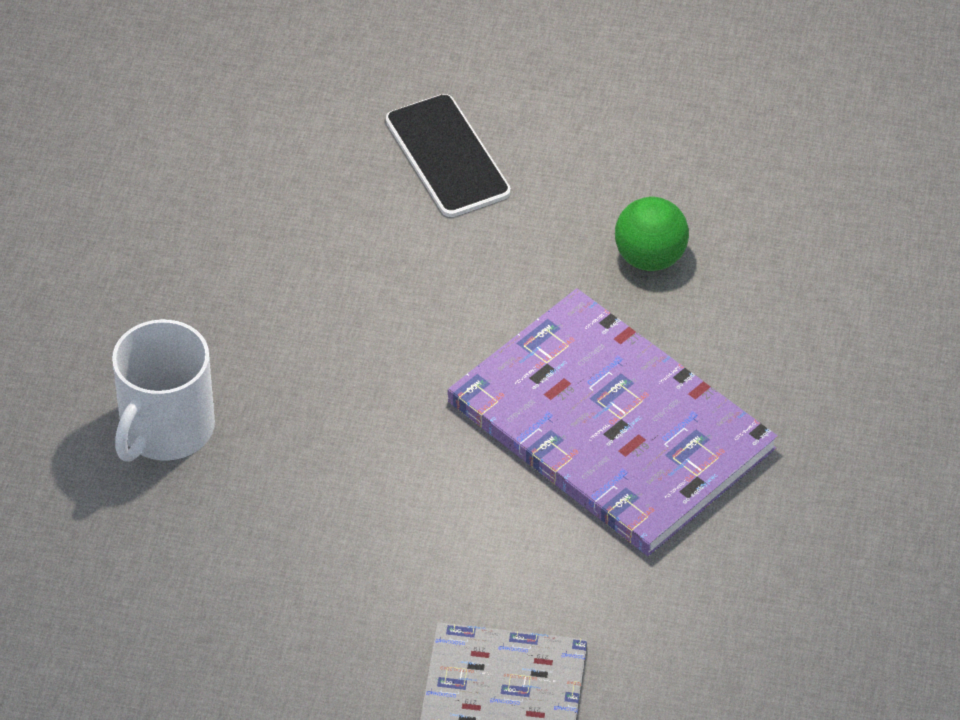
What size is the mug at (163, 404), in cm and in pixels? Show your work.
Actual size ≈ 11.9 cm
Endpoints: (161, 320), (165, 459)
Size in pixels = √((165 − 161)² + (459 − 320)²) = 139 px
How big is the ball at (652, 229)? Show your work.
Actual size ≈ 6.5 cm
Endpoints: (652, 197), (652, 270)
Size in pixels = 270 − 197 = 73 px
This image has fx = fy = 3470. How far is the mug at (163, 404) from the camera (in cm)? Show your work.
Distance = focal length × actual size / size in pixels = 3470 × 11.9 / 139 = 297.1 cm
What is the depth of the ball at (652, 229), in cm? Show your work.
Distance = focal length × actual size / size in pixels = 3470 × 6.5 / 73 = 309.0 cm
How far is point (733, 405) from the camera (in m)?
3.001
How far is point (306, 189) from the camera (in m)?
3.184
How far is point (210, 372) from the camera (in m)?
2.958
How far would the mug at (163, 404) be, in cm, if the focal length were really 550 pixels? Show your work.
Distance = focal length × actual size / size in pixels = 550 × 11.9 / 139 = 47.1 cm
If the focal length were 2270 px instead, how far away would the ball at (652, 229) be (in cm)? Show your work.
Distance = focal length × actual size / size in pixels = 2270 × 6.5 / 73 = 202.1 cm
